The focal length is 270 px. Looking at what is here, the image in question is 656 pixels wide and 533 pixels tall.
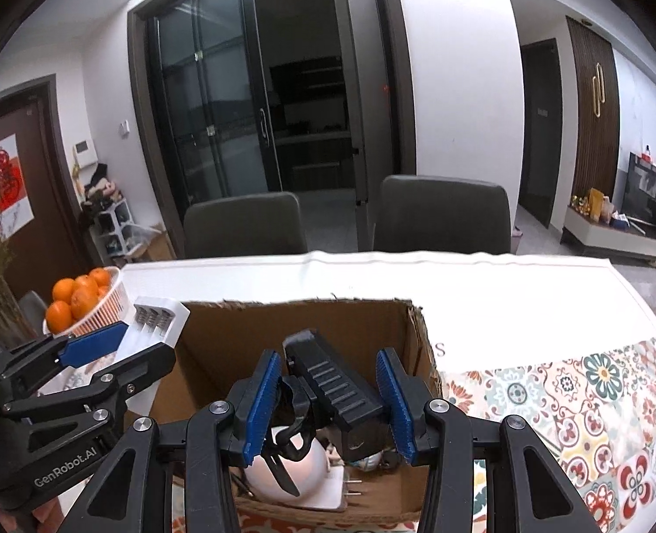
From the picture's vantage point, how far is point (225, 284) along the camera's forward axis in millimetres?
519

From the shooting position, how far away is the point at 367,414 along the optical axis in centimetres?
8.3

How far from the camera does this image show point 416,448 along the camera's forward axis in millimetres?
60

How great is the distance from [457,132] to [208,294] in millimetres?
1231

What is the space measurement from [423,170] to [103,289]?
4.336ft

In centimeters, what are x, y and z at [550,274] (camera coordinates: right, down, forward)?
(46.5, 0.7, 42.0)

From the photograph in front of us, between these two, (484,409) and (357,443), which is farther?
(484,409)

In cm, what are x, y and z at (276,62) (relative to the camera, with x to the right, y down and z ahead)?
(-62.0, -250.9, 255.2)

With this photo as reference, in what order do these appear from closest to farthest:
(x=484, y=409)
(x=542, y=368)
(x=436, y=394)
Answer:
(x=436, y=394) → (x=484, y=409) → (x=542, y=368)

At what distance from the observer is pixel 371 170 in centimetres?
145.8

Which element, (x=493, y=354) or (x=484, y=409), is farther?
(x=493, y=354)

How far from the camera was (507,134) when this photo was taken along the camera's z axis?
99.7cm

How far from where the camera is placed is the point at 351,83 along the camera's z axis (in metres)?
1.213

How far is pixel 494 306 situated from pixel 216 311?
403mm

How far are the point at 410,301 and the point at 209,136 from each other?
5.179 feet

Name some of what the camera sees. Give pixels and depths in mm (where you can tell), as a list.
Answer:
- white plug adapter (334, 492): 162 mm
- patterned floral mat (585, 400)

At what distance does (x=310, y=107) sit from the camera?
286.5 cm

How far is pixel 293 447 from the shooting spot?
0.315 ft
